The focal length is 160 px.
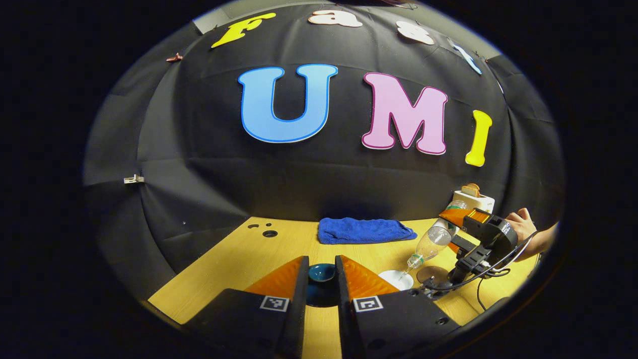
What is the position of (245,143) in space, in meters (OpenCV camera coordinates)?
(-0.230, -0.129, 0.456)

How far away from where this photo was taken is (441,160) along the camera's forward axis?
1.546 feet

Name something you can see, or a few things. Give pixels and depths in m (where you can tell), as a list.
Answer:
- yellow wooden table (257, 250): 0.378 m
- blue towel (366, 230): 0.516 m
- dark blue teacup lid (321, 272): 0.113 m
- white toaster (474, 200)

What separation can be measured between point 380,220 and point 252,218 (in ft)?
1.695

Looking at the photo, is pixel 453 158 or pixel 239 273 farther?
pixel 453 158

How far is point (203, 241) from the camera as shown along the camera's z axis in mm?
461

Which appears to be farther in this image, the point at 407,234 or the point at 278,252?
the point at 407,234

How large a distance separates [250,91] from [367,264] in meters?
0.650

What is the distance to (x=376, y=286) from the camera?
0.251ft

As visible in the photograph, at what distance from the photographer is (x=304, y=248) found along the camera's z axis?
1.382 ft

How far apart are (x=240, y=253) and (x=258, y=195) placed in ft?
0.821

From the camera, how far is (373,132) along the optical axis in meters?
0.458

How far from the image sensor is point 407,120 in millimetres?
440

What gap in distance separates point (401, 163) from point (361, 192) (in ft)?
0.586

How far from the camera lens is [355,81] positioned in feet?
1.335

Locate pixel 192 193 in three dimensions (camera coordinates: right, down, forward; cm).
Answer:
(-48.8, 5.7, 47.1)

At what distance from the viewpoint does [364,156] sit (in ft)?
1.598

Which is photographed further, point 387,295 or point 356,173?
point 356,173
